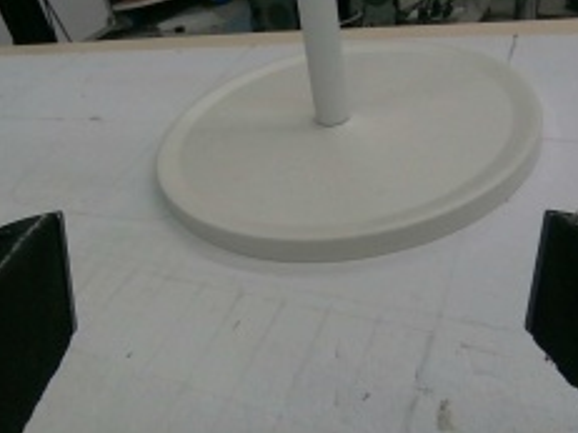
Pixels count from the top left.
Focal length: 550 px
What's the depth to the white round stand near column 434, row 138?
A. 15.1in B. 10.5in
B
